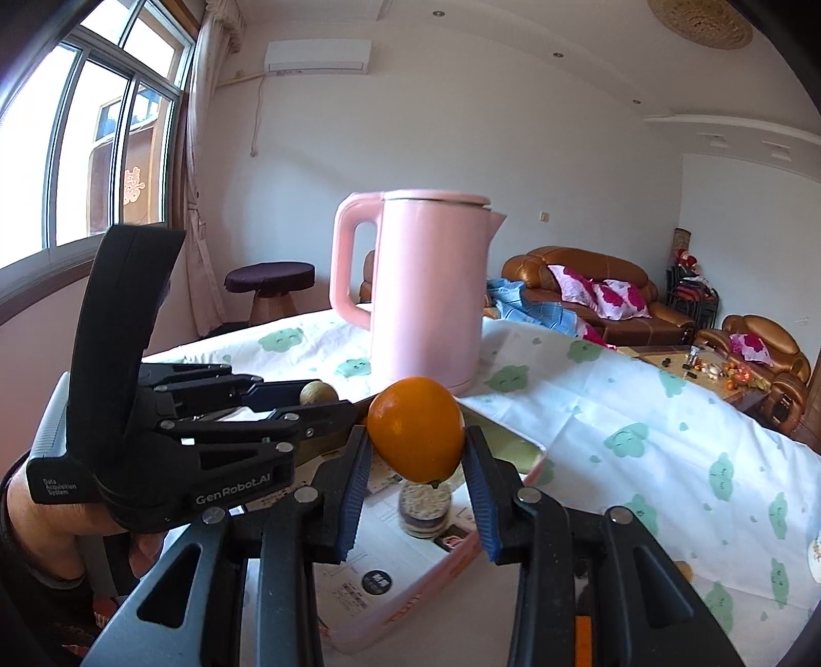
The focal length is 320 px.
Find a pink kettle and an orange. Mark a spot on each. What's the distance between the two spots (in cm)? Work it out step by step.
Pink kettle: pixel (434, 237), depth ≈ 29.4 cm
Orange: pixel (414, 420), depth ≈ 10.5 cm
Offset in the image plane ≈ 13.8 cm
Depth offset = 29.4 − 10.5 = 18.9 cm
Distance = √(offset in the image plane² + depth offset²) = √(13.8² + 18.9²) = 23.4 cm
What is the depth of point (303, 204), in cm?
205.4
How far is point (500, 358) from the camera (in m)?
0.422
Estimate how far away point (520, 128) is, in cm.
214.8
